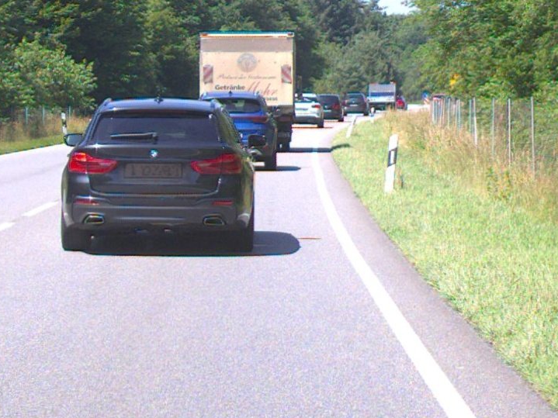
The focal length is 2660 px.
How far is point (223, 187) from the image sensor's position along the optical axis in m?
24.4

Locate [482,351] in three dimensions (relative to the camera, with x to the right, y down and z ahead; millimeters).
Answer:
(1208, 844, 15849)

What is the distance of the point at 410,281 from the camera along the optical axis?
21617 millimetres

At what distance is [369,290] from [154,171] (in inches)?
173

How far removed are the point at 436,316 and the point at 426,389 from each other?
15.2 feet

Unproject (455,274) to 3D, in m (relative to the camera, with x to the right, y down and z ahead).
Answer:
(1.45, 0.54, 21.85)

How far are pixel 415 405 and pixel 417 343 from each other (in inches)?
123

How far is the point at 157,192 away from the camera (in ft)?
80.0

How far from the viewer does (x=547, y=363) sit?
48.9 ft

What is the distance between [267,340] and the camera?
54.4 feet

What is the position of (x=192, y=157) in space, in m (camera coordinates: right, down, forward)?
(-0.79, -0.47, 24.33)

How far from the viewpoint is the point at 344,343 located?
53.5 feet

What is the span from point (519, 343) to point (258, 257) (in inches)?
339

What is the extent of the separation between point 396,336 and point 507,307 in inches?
62.3

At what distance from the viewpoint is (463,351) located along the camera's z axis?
15.9 m

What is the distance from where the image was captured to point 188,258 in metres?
24.6

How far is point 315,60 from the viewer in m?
70.8
